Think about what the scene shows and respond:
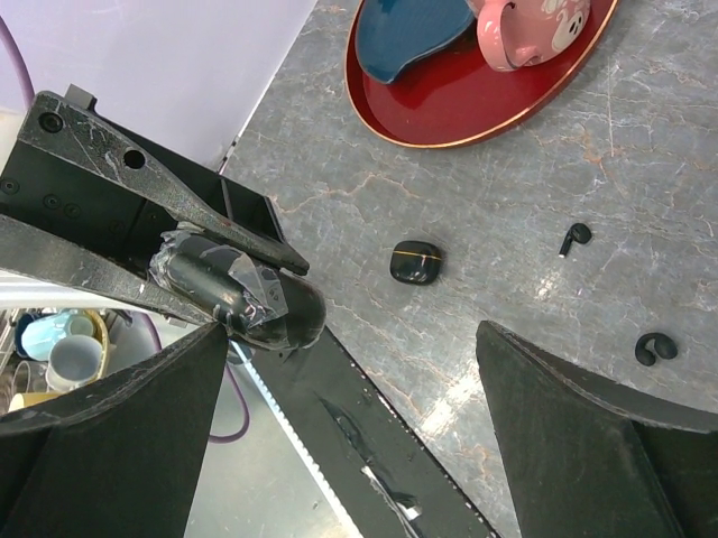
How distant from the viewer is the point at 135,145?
6.79 inches

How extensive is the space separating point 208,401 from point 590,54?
0.42 m

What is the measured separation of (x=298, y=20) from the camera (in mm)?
707

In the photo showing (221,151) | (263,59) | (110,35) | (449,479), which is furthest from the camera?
(221,151)

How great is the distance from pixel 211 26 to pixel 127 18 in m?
0.11

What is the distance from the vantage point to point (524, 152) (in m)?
0.41

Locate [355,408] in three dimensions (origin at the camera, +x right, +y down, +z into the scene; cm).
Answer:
(-0.2, 14.9, 47.1)

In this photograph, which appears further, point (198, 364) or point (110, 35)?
point (110, 35)

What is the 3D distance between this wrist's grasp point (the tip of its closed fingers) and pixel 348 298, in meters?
0.36

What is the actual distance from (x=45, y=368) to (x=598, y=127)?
3.093ft

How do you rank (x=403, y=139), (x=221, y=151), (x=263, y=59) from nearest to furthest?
(x=403, y=139) → (x=263, y=59) → (x=221, y=151)

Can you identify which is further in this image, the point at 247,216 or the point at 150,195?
the point at 247,216

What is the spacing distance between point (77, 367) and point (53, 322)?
110 mm

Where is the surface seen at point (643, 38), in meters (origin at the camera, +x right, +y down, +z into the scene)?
(0.241, -0.195, 0.365)

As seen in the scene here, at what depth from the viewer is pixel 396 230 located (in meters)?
0.48

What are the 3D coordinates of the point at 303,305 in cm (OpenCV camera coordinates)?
(-1.7, 1.2, 14.3)

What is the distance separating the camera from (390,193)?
49.5 centimetres

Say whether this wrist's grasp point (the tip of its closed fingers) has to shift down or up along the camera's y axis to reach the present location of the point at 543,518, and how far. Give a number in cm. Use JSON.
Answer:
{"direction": "down", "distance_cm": 3.5}

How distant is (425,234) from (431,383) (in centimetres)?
15.1

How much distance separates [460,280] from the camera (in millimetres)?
426

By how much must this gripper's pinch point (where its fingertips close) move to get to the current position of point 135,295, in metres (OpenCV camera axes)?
(-0.083, -0.011, 0.019)

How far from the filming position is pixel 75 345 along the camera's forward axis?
0.77 meters

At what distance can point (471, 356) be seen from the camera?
0.41 m

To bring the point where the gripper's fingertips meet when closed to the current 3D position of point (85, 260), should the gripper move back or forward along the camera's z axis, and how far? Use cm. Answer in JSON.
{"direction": "forward", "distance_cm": 2.0}

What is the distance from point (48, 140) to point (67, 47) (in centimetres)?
52.8

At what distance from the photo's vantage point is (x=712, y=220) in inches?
12.43

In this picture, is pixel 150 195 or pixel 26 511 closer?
pixel 26 511
